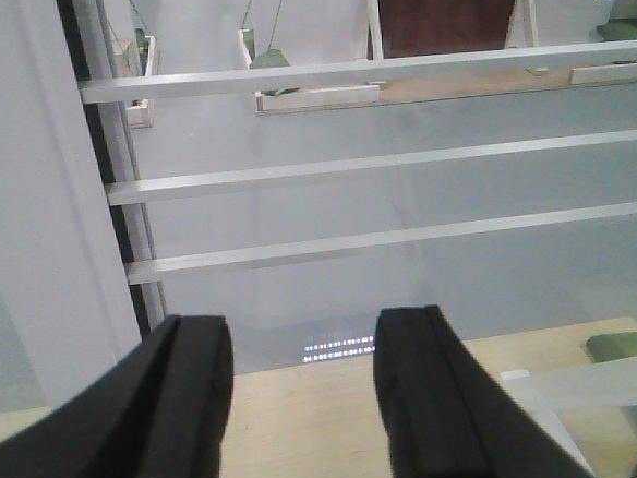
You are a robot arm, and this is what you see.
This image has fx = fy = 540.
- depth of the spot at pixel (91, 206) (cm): 32.3
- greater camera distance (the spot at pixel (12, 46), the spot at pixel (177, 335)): spot at pixel (12, 46)
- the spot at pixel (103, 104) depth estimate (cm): 30.9
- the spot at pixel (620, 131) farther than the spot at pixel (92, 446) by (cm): 30.7
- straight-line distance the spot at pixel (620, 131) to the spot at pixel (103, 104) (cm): 33.9
